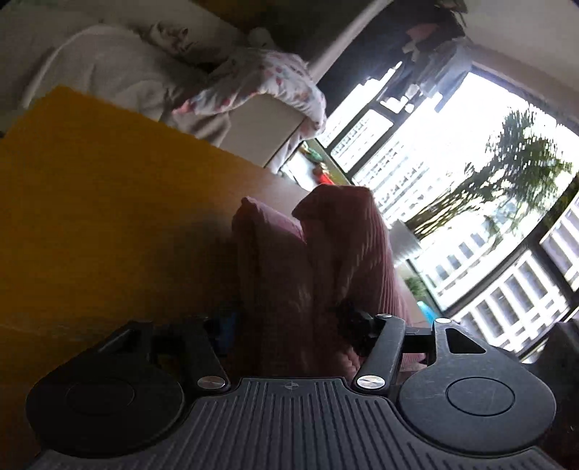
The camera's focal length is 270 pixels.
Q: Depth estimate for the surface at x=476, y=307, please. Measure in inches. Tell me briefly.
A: From the viewpoint of this photo, the surface at x=476, y=307 is 68.6 inches away.
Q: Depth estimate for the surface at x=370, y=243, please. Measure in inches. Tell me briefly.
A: From the viewpoint of this photo, the surface at x=370, y=243 is 5.8 inches away.
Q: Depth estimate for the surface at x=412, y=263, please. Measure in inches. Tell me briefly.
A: From the viewpoint of this photo, the surface at x=412, y=263 is 84.6 inches away.
